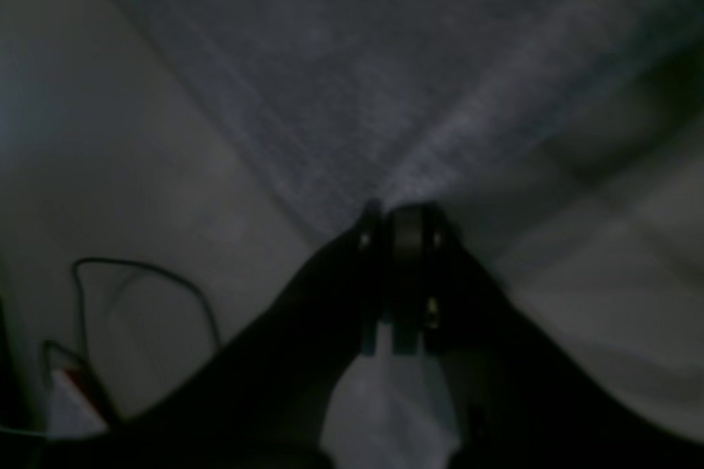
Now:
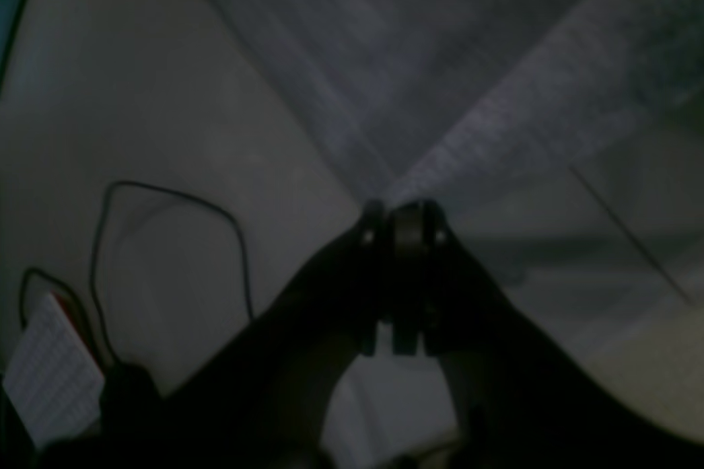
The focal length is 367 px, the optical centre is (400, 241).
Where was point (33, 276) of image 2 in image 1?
[51, 348]
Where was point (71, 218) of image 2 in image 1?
[62, 290]
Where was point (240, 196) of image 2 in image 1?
[195, 265]
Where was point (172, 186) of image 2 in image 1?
[132, 255]
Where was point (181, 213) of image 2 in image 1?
[147, 284]
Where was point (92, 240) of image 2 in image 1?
[83, 312]
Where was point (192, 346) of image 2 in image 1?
hidden
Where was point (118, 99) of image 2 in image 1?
[63, 165]
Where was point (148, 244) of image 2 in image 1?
[128, 317]
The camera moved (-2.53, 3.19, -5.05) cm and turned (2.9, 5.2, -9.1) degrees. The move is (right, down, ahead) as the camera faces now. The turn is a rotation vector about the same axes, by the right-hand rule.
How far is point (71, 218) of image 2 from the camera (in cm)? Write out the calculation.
In image 1: (62, 290)
Lens distortion: small
With the camera's turn undone = (62, 290) rotated by (-2.9, -5.2, 9.1) degrees = (-13, 252)
Disparity in x = -13 − 71 = -84 px
Pixels from centre = -13 − 400 = -413 px
Depth = (focal length × move right − pixels from centre × move ahead) ÷ disparity = (367 × (-2.53) − (-413) × (-5.05)) ÷ (-84) = (-928.51 − 2085.65) ÷ (-84) = -3014.16 ÷ (-84) = 35.9 cm
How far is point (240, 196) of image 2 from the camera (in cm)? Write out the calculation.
In image 1: (195, 265)
Lens distortion: small
With the camera's turn undone = (195, 265) rotated by (-2.9, -5.2, 9.1) degrees = (146, 248)
Disparity in x = 146 − 240 = -94 px
Pixels from centre = 146 − 400 = -254 px
Depth = (focal length × move right − pixels from centre × move ahead) ÷ disparity = (367 × (-2.53) − (-254) × (-5.05)) ÷ (-94) = (-928.51 − 1282.7) ÷ (-94) = -2211.21 ÷ (-94) = 23.5 cm
